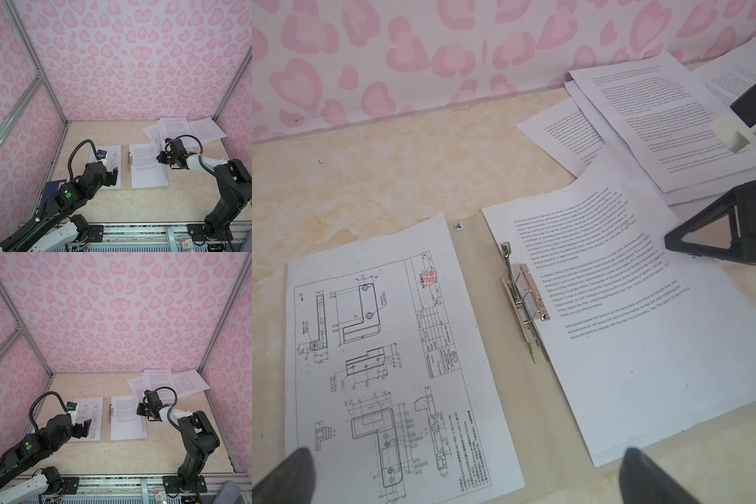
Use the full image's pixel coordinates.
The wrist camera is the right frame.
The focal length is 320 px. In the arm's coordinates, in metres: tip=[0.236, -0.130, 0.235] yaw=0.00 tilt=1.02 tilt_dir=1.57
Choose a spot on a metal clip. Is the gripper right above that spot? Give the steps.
Metal clip: pixel (522, 296)
Where the gripper would land: (464, 487)
Error right in the picture: about 0.068 m
Error up in the picture: about 0.175 m
Picture right, in the arm's axes = (cos(yaw), sin(yaw)) = (cos(0.00), sin(0.00)) = (1.000, 0.000)
Picture up, in the arm's axes = (-sin(yaw), cos(yaw)) = (0.000, 1.000)
Move = error right * picture right + error up * picture up = 0.068 * (1.000, 0.000) + 0.175 * (0.000, 1.000) = (0.068, 0.175) m
Goal = tip + move = (0.236, -0.130) + (0.068, 0.175) = (0.304, 0.045) m
Length of the move = sqrt(0.068^2 + 0.175^2) = 0.188 m
Lined up (within 0.02 m)? 0.188 >= 0.02, so no
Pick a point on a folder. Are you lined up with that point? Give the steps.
Folder: pixel (533, 408)
Where the gripper would land: (464, 487)
Error right in the picture: about 0.068 m
Error up in the picture: about 0.062 m
Picture right, in the arm's axes = (cos(yaw), sin(yaw)) = (cos(0.00), sin(0.00)) = (1.000, 0.000)
Picture up, in the arm's axes = (-sin(yaw), cos(yaw)) = (0.000, 1.000)
Move = error right * picture right + error up * picture up = 0.068 * (1.000, 0.000) + 0.062 * (0.000, 1.000) = (0.068, 0.062) m
Goal = tip + move = (0.236, -0.130) + (0.068, 0.062) = (0.304, -0.068) m
Length of the move = sqrt(0.068^2 + 0.062^2) = 0.092 m
Lined up (within 0.02 m)? 0.092 >= 0.02, so no
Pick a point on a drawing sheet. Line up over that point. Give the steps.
Drawing sheet: pixel (385, 360)
Where the gripper would land: (464, 487)
Error right in the picture: about -0.084 m
Error up in the picture: about 0.110 m
Picture right, in the arm's axes = (cos(yaw), sin(yaw)) = (cos(0.00), sin(0.00)) = (1.000, 0.000)
Picture up, in the arm's axes = (-sin(yaw), cos(yaw)) = (0.000, 1.000)
Move = error right * picture right + error up * picture up = -0.084 * (1.000, 0.000) + 0.110 * (0.000, 1.000) = (-0.084, 0.110) m
Goal = tip + move = (0.236, -0.130) + (-0.084, 0.110) = (0.152, -0.020) m
Length of the move = sqrt((-0.084)^2 + 0.110^2) = 0.138 m
Lined up to begin with (within 0.02 m)? 0.138 >= 0.02, so no
